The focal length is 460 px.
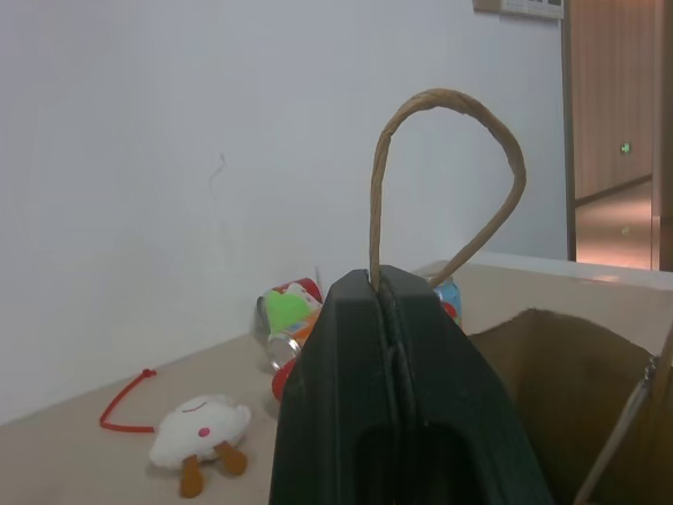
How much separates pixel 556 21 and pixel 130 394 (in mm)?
1171

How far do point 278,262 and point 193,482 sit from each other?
405 millimetres

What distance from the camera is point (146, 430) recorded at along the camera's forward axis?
1.543ft

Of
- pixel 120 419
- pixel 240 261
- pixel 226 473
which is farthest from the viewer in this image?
pixel 240 261

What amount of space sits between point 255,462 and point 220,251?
0.351 meters

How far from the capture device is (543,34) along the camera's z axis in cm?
108.1

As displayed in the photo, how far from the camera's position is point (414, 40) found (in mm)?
860

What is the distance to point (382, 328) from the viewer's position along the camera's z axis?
0.234 feet

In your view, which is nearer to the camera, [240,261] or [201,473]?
[201,473]

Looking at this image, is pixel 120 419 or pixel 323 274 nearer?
pixel 120 419

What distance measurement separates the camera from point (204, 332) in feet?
2.195

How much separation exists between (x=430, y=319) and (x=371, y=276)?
2.1 centimetres

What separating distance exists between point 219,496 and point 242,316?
36.1 centimetres

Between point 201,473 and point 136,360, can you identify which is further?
point 136,360

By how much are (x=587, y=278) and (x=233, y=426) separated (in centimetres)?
64.7

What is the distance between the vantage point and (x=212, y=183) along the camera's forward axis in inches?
26.01

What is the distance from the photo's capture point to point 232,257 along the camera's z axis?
0.686 m

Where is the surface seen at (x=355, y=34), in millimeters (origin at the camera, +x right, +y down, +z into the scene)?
(33, -379, 791)

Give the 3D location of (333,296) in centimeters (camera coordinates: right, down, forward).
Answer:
(-0.1, 0.8, 8.0)

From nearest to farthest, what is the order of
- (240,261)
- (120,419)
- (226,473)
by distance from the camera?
(226,473)
(120,419)
(240,261)

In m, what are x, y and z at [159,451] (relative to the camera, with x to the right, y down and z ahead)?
(-0.155, 0.174, 0.393)

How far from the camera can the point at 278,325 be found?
61.2 cm

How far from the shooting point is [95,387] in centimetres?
58.6
